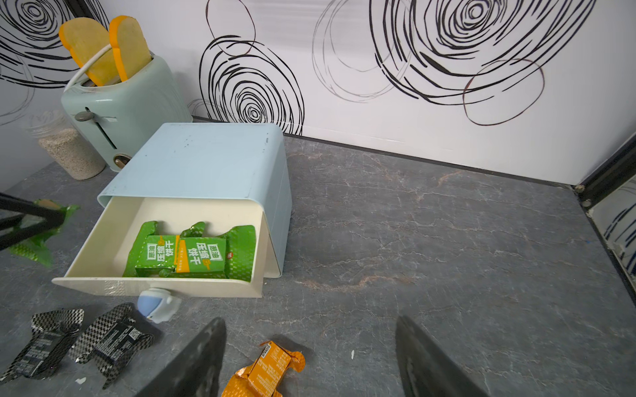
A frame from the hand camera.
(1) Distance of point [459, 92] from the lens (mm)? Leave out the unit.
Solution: 444
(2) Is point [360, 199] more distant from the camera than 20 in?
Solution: nope
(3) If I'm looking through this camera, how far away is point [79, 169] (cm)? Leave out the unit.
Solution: 47.5
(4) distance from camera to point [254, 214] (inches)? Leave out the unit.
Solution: 10.4
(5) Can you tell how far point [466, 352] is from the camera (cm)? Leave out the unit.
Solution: 26.5
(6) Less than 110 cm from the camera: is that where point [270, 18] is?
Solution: yep
